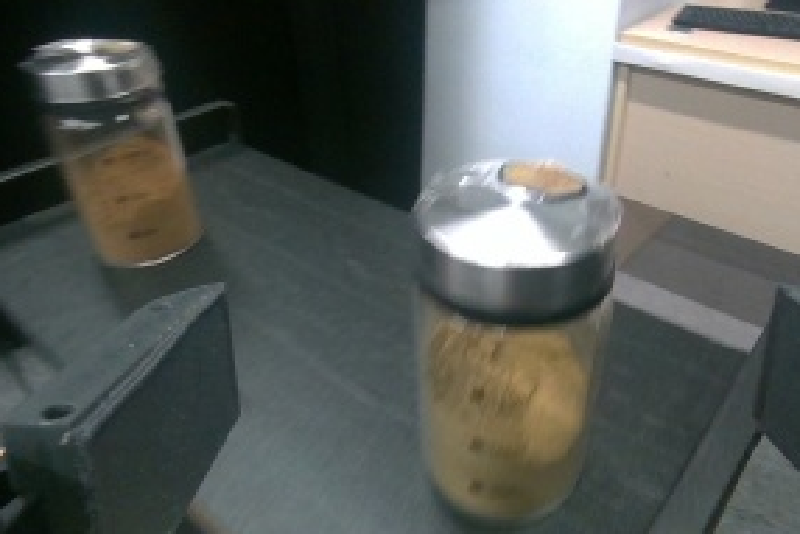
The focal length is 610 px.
For a person standing where the camera is and facing the same way, which hand, right or left, is farther from the keyboard seen at column 776, row 26?
left
Which thirds line would the keyboard seen at column 776, row 26 have to cross the centre of the frame to reach: left or right?
left
